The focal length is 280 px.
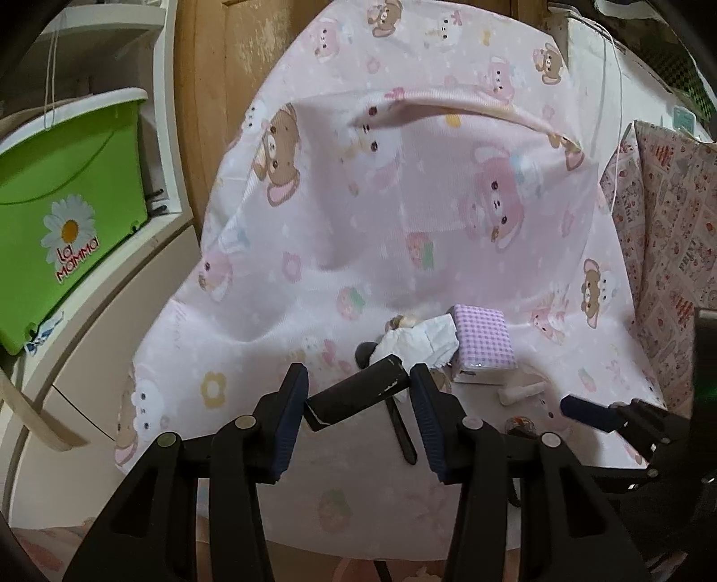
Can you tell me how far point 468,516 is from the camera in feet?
0.140

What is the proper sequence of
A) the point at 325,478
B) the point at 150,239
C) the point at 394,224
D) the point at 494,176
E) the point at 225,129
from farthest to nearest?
the point at 225,129 → the point at 150,239 → the point at 394,224 → the point at 494,176 → the point at 325,478

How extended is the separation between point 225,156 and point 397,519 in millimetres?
397

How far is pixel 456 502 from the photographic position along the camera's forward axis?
0.136 metres

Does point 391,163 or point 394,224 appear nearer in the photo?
point 391,163

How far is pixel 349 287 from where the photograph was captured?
0.253 meters

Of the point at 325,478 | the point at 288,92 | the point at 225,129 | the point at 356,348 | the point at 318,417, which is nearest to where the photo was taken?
the point at 318,417

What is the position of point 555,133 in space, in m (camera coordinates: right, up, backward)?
(0.168, 0.140, -0.156)

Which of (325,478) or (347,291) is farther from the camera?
(347,291)

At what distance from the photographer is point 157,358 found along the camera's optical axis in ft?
0.620

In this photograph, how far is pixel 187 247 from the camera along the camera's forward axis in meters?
0.496

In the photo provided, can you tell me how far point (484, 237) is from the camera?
207 millimetres

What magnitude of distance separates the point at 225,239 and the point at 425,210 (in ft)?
0.517

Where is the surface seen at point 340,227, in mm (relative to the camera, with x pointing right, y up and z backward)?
(-14, 59, -223)

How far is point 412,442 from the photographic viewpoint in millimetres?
174

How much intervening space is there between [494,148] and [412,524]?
10.51 inches

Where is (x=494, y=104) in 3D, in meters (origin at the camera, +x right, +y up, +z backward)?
(0.105, 0.148, -0.152)

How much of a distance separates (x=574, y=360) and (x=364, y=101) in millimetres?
315

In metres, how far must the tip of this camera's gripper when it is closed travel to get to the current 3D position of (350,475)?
0.085

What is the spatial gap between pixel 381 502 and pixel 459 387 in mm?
114

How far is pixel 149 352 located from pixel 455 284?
0.283 metres

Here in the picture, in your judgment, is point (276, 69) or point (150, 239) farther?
point (150, 239)

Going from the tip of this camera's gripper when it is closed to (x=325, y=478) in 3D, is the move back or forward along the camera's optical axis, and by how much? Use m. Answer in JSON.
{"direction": "forward", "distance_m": 0.022}

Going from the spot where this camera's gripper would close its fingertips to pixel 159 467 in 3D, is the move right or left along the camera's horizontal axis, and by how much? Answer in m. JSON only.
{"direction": "left", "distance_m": 0.054}

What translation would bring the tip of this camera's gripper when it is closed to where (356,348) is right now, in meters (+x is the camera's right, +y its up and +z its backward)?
(0.000, -0.009, -0.110)

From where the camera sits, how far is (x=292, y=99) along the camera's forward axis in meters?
0.286

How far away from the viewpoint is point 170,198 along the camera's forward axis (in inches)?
17.00
